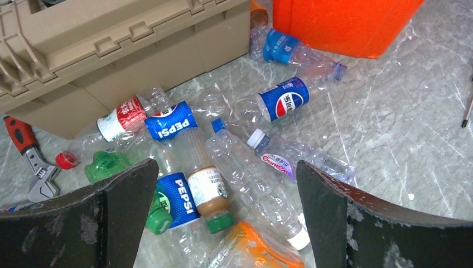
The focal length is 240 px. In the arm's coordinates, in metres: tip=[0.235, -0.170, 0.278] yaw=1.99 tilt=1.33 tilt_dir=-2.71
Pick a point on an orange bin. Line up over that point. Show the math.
Orange bin: at (352, 28)
Where the gripper would land: (242, 216)
Error right in the picture ≈ 0.203 m
Error up in the picture ≈ 0.313 m
Picture right, in the arm's axes = (cos(yaw), sin(yaw)) = (cos(1.99), sin(1.99)) = (-0.407, 0.913)
Picture up, in the arm's axes = (-sin(yaw), cos(yaw)) = (-0.913, -0.407)
Move = error right * picture right + error up * picture up = 0.203 * (-0.407, 0.913) + 0.313 * (-0.913, -0.407) = (-0.368, 0.058) m
New position = tip + move = (0.235, -0.170) + (-0.368, 0.058) = (-0.133, -0.112) m
Length of the move = sqrt((-0.368)^2 + 0.058^2) = 0.373 m
Lined up before moving (within 0.02 m)? 0.373 >= 0.02, so no
